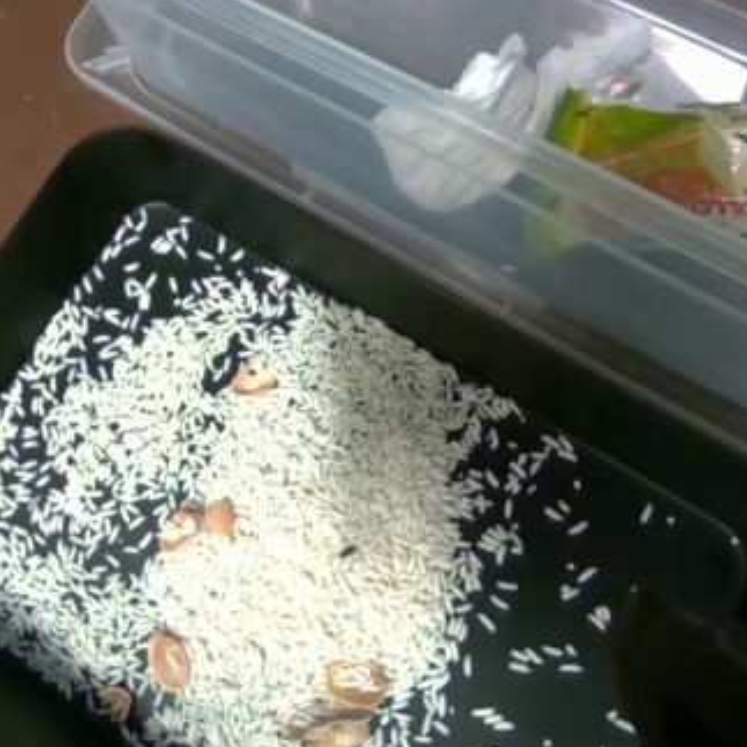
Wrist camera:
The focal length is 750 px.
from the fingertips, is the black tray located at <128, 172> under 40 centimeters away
Yes.

